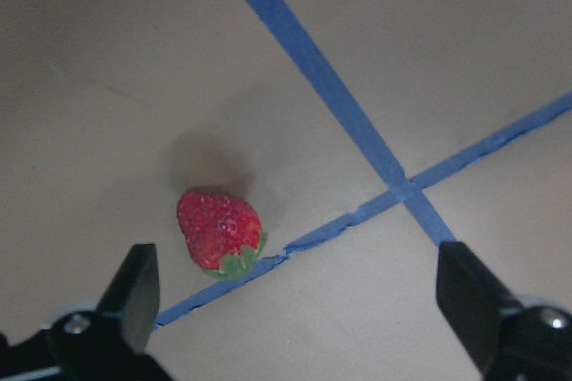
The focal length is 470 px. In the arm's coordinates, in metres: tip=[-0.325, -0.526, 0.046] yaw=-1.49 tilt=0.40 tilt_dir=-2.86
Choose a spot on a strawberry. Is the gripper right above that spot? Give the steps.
Strawberry: at (221, 227)
Spot straight below the gripper: (282, 177)
Gap right in the picture ≈ -0.025 m
Gap up in the picture ≈ -0.005 m
Picture right, in the arm's axes = (cos(yaw), sin(yaw)) = (cos(-1.49), sin(-1.49)) = (0.081, -0.997)
Picture up, in the arm's axes = (-sin(yaw), cos(yaw)) = (0.997, 0.081)
Move = gap right * picture right + gap up * picture up = -0.025 * (0.081, -0.997) + (-0.005) * (0.997, 0.081) = (-0.007, 0.025) m
Target = tip + move = (-0.325, -0.526) + (-0.007, 0.025) = (-0.332, -0.501) m
Distance to move = sqrt((-0.007)^2 + 0.025^2) = 0.026 m
Lined up (within 0.02 m)? 0.026 >= 0.02, so no
